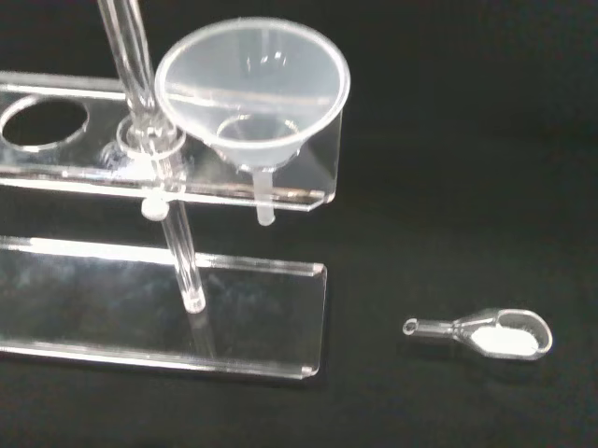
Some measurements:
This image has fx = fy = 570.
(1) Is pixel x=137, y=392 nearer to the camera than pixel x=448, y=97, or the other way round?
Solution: Pixel x=137, y=392 is the nearer one.
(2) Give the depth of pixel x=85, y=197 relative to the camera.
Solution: I'd say 50.8 centimetres.
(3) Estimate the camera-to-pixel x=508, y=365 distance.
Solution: Estimated at 41.8 centimetres.
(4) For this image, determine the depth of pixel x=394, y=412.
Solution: Around 39.4 centimetres.
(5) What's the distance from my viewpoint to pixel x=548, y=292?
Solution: About 45.7 centimetres.
